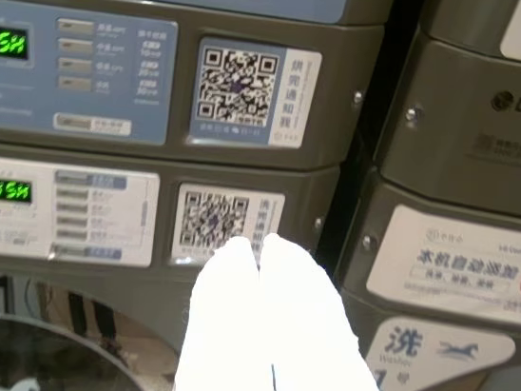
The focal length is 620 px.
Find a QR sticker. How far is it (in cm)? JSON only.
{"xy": [240, 71], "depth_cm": 50.8}
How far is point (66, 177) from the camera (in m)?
0.556
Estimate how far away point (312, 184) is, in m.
0.585
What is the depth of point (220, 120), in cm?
53.3
